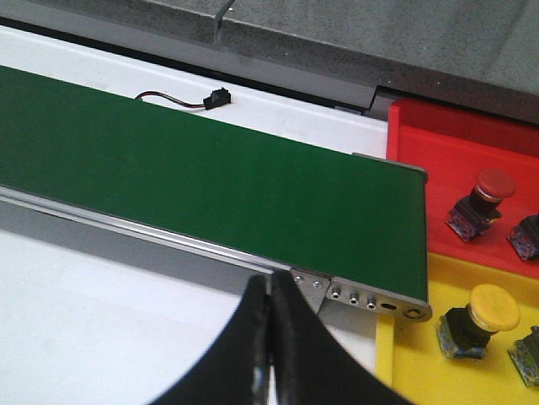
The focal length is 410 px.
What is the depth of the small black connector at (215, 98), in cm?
57.1
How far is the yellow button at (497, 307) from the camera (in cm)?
30.8
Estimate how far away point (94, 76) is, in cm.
58.0
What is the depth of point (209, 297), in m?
0.381
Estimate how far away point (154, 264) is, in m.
0.396
